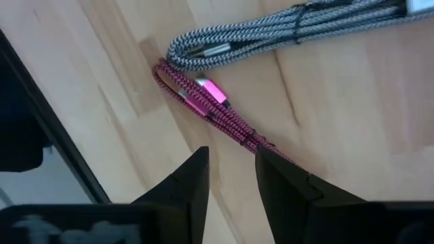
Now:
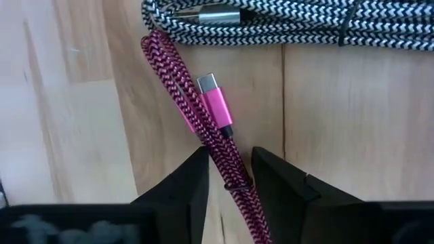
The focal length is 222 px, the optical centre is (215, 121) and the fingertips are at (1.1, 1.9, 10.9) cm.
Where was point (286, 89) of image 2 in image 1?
[284, 76]
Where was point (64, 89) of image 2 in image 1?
[135, 121]
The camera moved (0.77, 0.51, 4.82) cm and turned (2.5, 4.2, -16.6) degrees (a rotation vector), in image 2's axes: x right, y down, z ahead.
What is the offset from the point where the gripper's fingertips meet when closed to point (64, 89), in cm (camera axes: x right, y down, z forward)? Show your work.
In image 1: (135, 121)
Lens distortion: small
Without the rotation = (135, 121) rotated by (-2.5, -4.2, 16.6) degrees = (118, 105)
Shift in x = 118 - 64 = 54 px
Pixels from centre = 118 - 215 = -97 px
Depth = (focal length · move right - pixels from centre · move ahead) / shift = (222 · 0.77 - (-97) · 4.82) / 54 = (170.94 - (-467.54)) / 54 = 638.48 / 54 = 11.8 cm
Right of the camera = (x - centre x) · depth / focal length = (64 - 215) · 11.8 / 222 = -8.0 cm
Down from the camera = (y - centre y) · depth / focal length = (89 - 121) · 11.8 / 222 = -1.7 cm
From the fingertips = (right, down, depth) - fingertips = (-8.0, -1.7, 11.8) - (1.1, 1.9, 10.9) = (-9.1, -3.6, 0.9) cm
Between the fingers? no
